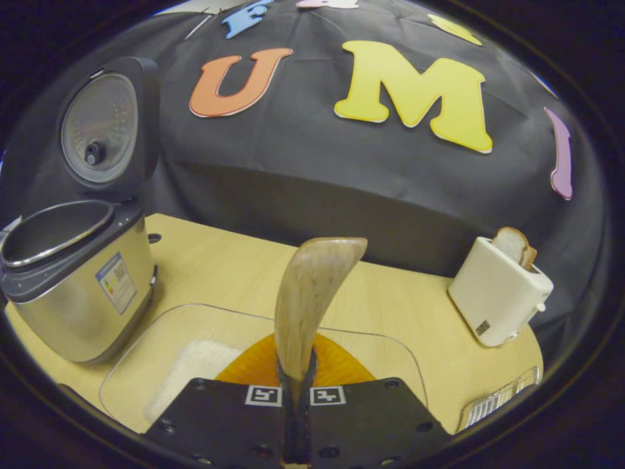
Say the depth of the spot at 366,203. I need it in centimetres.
~49.6 centimetres

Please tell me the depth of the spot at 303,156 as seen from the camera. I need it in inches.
~18.7 inches

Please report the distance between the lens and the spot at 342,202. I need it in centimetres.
~50.5 centimetres

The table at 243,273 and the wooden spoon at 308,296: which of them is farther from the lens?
The table

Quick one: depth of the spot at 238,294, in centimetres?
~31.0 centimetres

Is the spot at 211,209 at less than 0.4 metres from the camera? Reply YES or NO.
NO

